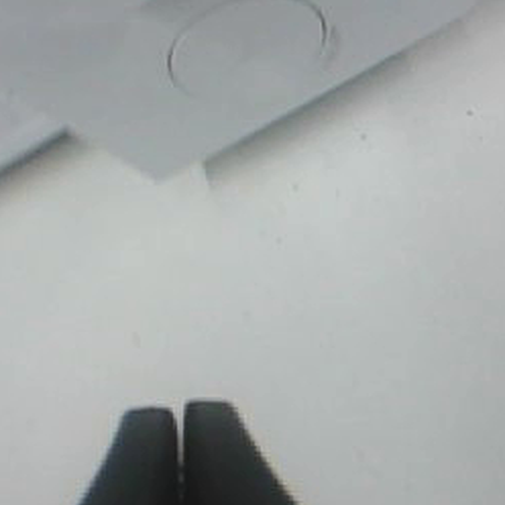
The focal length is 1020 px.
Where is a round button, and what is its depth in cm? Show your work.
Position in the image: (251, 43)
Edge pixels: (174, 45), (326, 45)
Size in pixels = 326 - 174 = 152 px
Real size ≈ 3.6 cm
Depth = focal length · real size / size in pixels = 1020 · 3.6 / 152 = 24.2 cm
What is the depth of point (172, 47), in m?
0.221
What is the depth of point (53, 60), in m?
0.218
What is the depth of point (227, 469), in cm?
10.0
